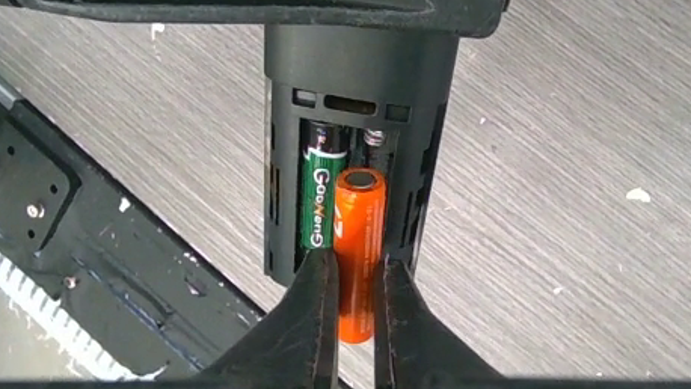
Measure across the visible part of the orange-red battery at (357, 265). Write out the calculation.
Actual size ≈ 3.9 cm
Edge pixels: (353, 343), (362, 168)
Size in pixels = √((362 - 353)² + (343 - 168)²) = 175 px
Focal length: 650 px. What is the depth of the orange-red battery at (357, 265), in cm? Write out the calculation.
Distance = focal length × actual size / size in pixels = 650 × 3.9 / 175 = 14.5 cm
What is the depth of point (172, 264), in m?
0.409
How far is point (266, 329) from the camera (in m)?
0.096
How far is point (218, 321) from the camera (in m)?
0.407
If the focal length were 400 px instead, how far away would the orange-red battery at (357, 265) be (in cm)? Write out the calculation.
Distance = focal length × actual size / size in pixels = 400 × 3.9 / 175 = 8.9 cm
